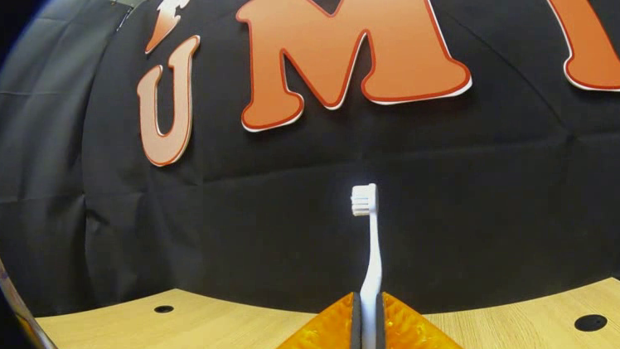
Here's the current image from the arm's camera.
how about the surface at (269, 187), is it farther than 0.7 m from the camera
Answer: No.
Please report the distance between the lens and the surface at (387, 31). [metres]
Answer: 0.336 m.
Camera distance of the surface at (527, 269) in metres?
Answer: 0.294 m.
